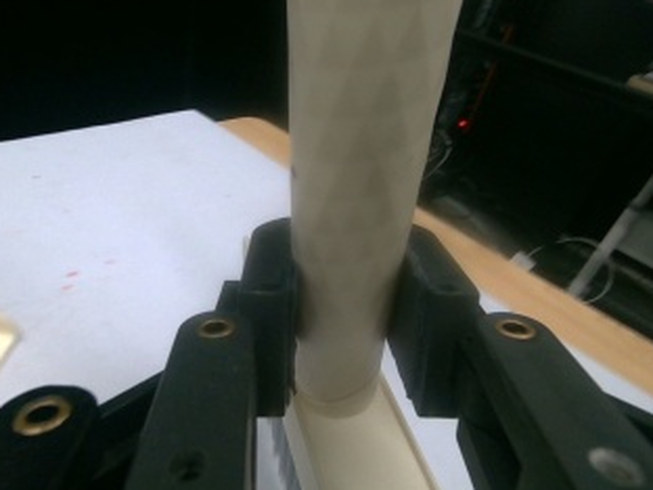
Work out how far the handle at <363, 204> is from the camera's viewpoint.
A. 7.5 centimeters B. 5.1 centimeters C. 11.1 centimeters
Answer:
A. 7.5 centimeters
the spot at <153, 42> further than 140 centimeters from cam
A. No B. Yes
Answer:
A. No
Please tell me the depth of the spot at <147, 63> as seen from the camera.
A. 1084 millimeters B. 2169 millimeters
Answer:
A. 1084 millimeters
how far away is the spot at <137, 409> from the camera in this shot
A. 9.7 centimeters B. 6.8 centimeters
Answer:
B. 6.8 centimeters
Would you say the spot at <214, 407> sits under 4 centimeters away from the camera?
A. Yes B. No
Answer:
B. No
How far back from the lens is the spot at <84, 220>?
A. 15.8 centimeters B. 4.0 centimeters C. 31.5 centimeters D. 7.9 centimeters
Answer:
C. 31.5 centimeters
